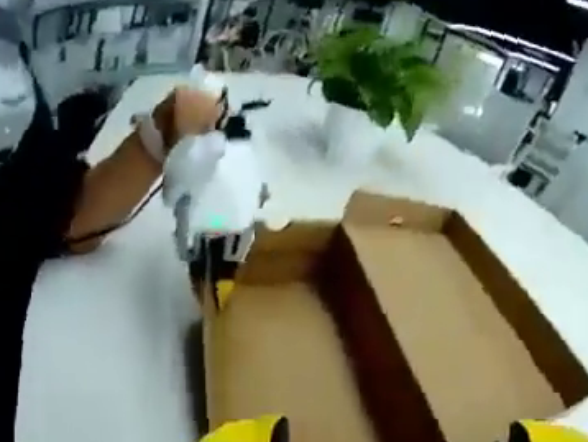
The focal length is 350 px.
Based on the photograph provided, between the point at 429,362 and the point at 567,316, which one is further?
the point at 567,316

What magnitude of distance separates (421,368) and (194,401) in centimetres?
21.2

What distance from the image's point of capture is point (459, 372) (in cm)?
24.6

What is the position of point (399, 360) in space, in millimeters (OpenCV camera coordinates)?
(85, 115, 259)

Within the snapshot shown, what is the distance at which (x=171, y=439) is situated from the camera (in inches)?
9.89

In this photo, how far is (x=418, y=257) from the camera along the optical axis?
1.254ft

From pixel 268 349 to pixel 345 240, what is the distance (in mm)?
148

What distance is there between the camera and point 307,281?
0.446m

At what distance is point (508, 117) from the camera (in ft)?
4.889

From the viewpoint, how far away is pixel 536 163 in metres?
2.552

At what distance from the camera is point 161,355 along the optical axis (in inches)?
12.87

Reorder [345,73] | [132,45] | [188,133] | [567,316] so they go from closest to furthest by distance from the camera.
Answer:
[188,133]
[567,316]
[345,73]
[132,45]

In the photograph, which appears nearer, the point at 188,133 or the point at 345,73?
the point at 188,133

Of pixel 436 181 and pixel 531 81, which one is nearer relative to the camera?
pixel 436 181

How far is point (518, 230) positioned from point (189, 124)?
0.709 m

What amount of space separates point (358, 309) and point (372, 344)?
0.142 feet

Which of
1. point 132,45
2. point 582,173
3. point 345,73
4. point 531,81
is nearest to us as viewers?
point 345,73

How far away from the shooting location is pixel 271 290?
42.8 centimetres

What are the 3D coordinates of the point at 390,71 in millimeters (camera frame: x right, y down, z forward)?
(185, -325, 673)

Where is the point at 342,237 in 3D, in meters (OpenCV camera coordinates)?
(0.056, 0.019, 0.400)

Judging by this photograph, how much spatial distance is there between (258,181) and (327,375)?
201 millimetres

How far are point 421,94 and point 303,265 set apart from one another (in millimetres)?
514

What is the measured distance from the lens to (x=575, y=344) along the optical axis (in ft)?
1.230
